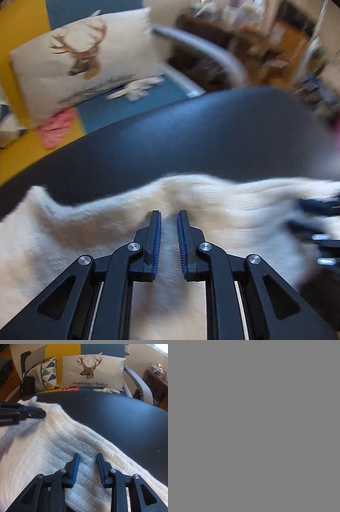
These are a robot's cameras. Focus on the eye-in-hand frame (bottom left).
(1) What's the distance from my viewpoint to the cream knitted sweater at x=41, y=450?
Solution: 14.3 centimeters.
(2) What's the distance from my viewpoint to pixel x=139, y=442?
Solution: 14.6 centimeters.
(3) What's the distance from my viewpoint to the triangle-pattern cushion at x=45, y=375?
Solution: 54.1 centimeters.
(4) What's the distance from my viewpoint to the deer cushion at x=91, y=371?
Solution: 47.1 centimeters.
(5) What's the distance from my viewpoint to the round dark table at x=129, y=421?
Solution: 17.7 centimeters.
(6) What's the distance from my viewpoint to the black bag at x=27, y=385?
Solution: 52.7 centimeters.
